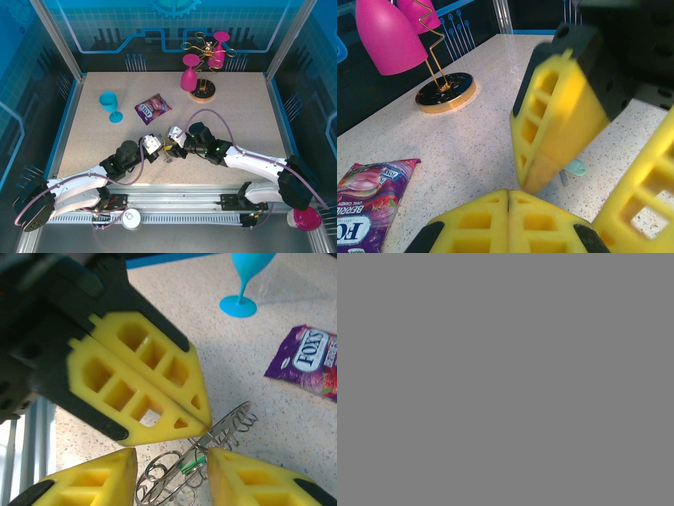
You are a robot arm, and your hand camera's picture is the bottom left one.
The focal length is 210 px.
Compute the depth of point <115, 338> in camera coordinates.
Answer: 77 millimetres
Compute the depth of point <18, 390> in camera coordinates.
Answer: 88 millimetres
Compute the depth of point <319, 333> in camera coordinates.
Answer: 325 millimetres
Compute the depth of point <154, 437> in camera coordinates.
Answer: 79 millimetres
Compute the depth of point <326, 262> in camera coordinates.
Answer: 523 millimetres
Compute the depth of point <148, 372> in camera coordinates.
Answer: 80 millimetres
